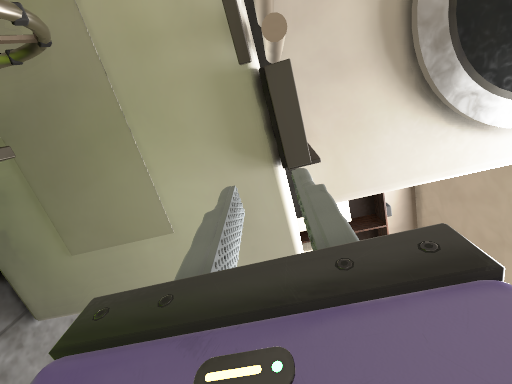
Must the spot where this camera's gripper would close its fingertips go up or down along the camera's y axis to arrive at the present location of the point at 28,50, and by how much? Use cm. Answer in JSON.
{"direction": "up", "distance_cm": 24.2}

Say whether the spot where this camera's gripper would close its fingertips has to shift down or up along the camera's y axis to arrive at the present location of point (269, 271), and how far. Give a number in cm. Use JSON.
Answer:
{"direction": "down", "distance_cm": 2.2}

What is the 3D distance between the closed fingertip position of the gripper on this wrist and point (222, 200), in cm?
3.8

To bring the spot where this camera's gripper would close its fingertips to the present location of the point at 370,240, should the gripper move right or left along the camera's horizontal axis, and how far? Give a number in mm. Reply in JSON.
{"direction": "right", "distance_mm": 24}

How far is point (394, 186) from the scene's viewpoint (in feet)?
3.04

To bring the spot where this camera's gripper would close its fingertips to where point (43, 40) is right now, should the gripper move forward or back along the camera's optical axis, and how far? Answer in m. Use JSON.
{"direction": "forward", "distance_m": 0.213}

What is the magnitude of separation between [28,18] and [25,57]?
0.15 metres

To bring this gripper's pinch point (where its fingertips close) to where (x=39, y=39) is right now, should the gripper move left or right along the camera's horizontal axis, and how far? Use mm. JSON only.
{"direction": "left", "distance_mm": 346}

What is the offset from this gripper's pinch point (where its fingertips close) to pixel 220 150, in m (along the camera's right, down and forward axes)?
(-0.086, -0.092, 0.373)

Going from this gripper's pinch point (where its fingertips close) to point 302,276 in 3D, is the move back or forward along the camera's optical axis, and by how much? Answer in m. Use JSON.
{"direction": "back", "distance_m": 0.120}

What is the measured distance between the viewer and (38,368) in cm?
76.4

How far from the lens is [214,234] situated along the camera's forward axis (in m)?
0.12

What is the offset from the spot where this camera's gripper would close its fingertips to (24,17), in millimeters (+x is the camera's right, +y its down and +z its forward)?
(-308, -226, 143)

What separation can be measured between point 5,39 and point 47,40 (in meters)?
0.05

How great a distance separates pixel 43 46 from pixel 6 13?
11.8cm

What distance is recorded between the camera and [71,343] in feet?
0.22

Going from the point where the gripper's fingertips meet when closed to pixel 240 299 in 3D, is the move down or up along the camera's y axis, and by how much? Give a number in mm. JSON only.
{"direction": "down", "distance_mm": 27}

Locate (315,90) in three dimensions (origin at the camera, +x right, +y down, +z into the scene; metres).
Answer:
(0.194, -0.331, 0.826)

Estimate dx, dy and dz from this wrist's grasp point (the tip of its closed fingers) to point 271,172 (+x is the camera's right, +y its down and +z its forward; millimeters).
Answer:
(27, -44, 383)

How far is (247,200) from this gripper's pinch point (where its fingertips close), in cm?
41.2
